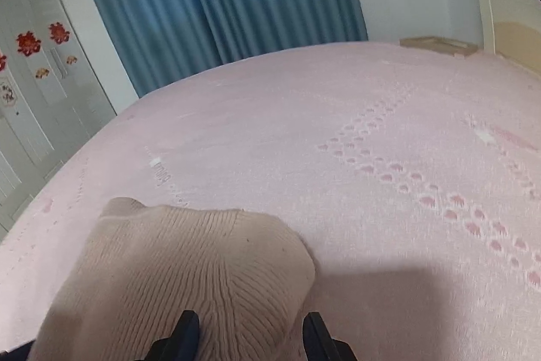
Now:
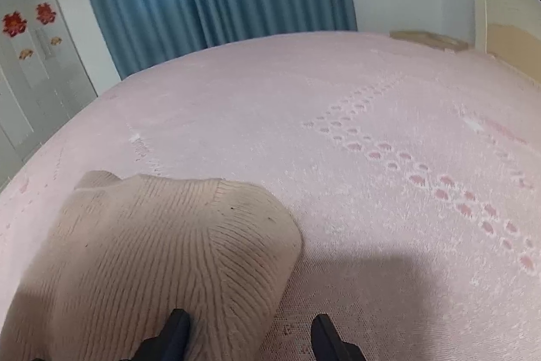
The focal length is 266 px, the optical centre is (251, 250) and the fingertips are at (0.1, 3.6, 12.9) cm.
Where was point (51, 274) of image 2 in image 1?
[81, 300]
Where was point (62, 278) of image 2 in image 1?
[95, 305]
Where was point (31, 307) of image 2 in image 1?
[64, 330]
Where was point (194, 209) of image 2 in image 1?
[213, 241]
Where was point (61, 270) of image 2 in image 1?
[93, 297]
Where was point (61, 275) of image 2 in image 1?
[93, 302]
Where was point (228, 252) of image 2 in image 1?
[243, 283]
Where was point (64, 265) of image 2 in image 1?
[95, 292]
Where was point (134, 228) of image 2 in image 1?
[156, 259]
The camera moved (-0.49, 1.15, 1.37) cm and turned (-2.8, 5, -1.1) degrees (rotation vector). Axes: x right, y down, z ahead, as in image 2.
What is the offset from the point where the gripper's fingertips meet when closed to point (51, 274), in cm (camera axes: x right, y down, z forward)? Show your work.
Match in image 1: (81, 300)
Lens distortion: too large to triangulate
Estimated depth ≈ 15.0 cm
Right of the camera ≈ -14.4 cm
Down from the camera ≈ 1.7 cm
Offset = (right, down, depth) - fingertips = (-14.4, 1.7, 15.0) - (0.1, 3.6, 12.9) = (-14.5, -1.9, 2.1) cm
Between the fingers? no
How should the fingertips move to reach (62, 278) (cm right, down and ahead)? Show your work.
Match in image 1: (95, 305)
Lens distortion: too large to triangulate
Estimated depth ≈ 14.4 cm
Right of the camera ≈ -12.6 cm
Down from the camera ≈ 1.9 cm
Offset = (right, down, depth) - fingertips = (-12.6, 1.9, 14.4) - (0.1, 3.6, 12.9) = (-12.7, -1.7, 1.5) cm
Between the fingers? no
